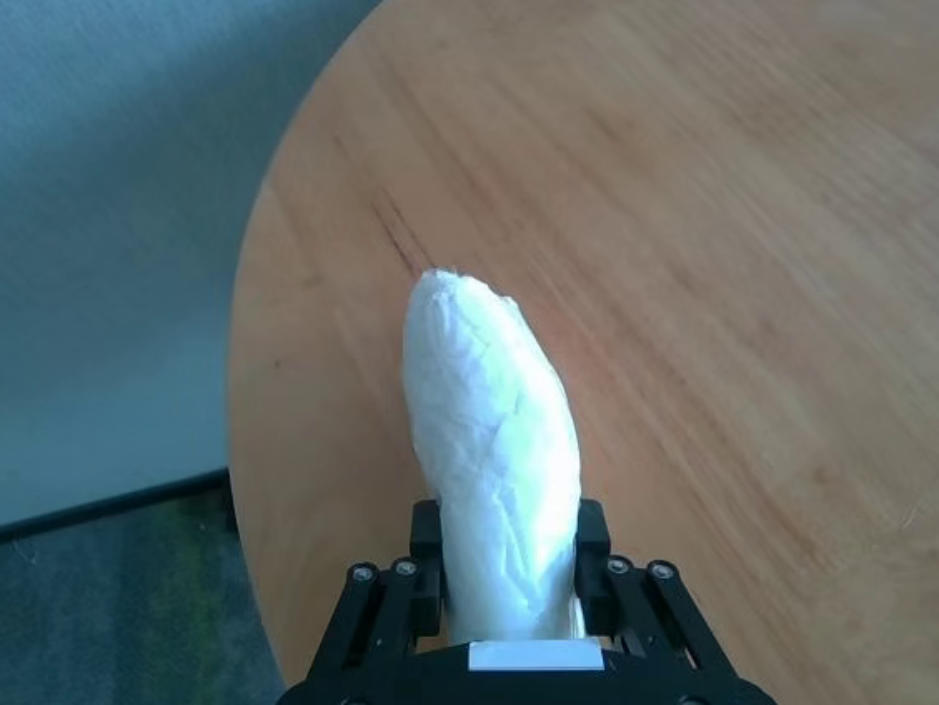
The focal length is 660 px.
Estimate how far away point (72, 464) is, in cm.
83.6
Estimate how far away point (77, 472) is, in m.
0.856
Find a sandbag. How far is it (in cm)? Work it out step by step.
Location: (495, 457)
Opposite edges: (424, 471), (578, 443)
Size in the image = √((578 - 424)² + (471 - 443)²) = 157 px
True size ≈ 4.0 cm
Distance from the camera = focal length × true size / size in the image = 660 × 4.0 / 157 = 16.8 cm
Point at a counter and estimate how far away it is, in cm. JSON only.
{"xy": [741, 232], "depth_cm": 24.3}
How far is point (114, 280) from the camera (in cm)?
58.4
